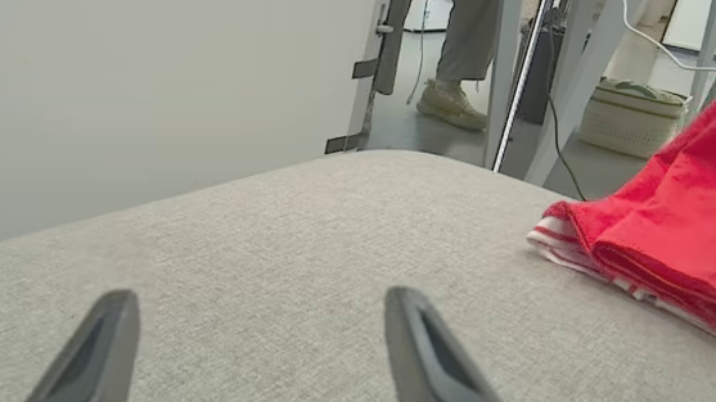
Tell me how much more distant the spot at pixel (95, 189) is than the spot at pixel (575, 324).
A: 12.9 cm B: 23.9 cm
B
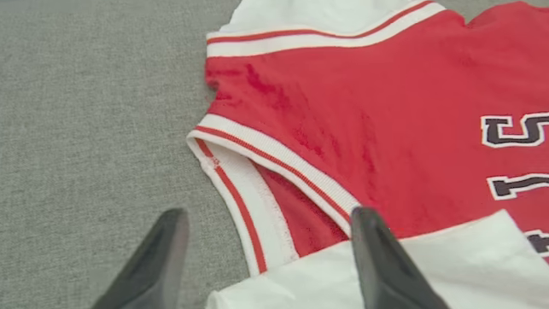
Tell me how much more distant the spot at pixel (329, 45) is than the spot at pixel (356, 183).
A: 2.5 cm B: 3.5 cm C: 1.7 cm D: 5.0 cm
D
